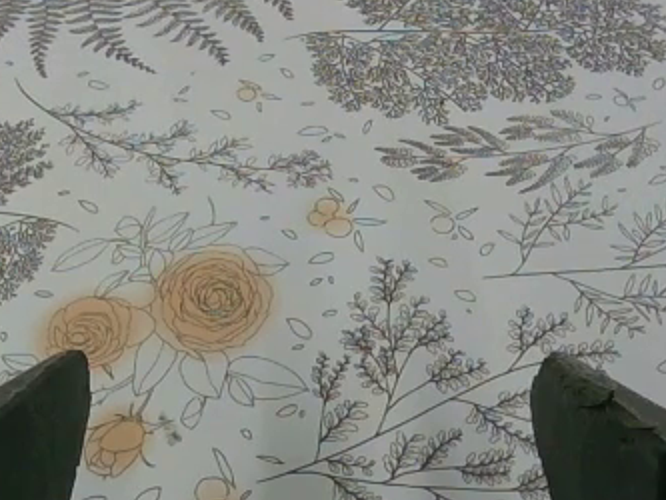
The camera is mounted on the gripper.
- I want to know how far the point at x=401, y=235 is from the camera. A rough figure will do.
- Approx. 11 in.
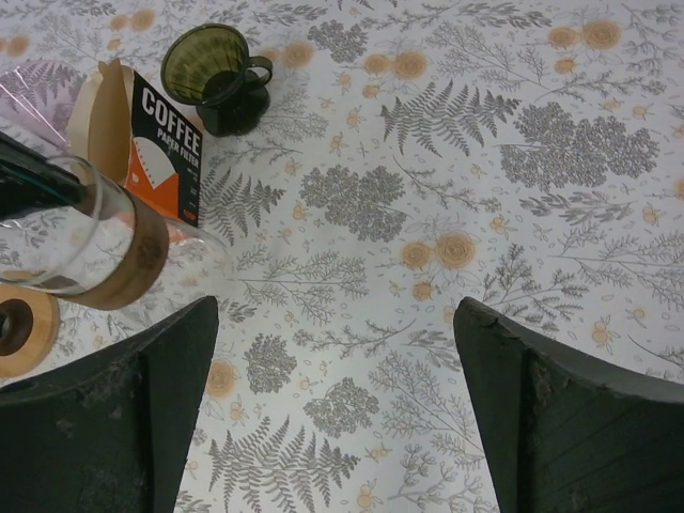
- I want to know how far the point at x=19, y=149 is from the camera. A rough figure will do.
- Approx. 8 in.
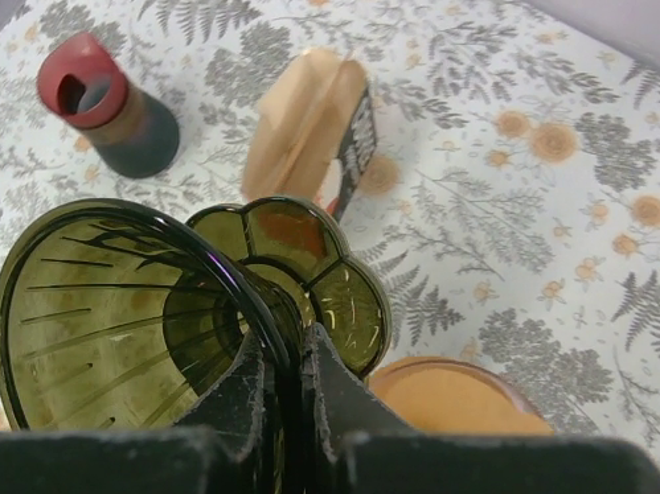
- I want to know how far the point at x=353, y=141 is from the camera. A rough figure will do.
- Approx. 17 in.
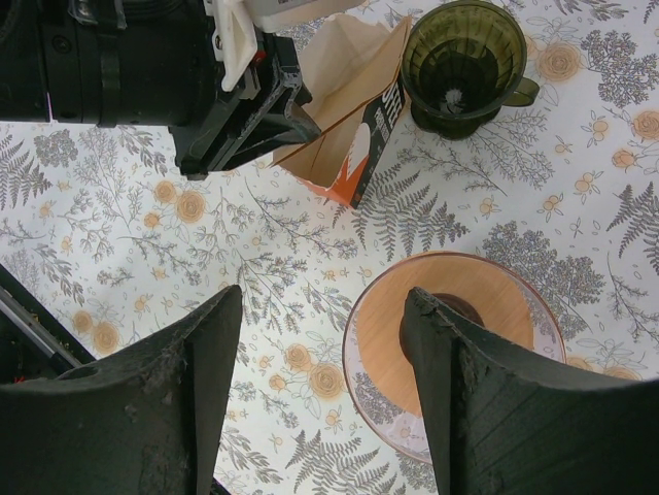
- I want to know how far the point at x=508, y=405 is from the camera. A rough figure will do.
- Approx. 3 in.
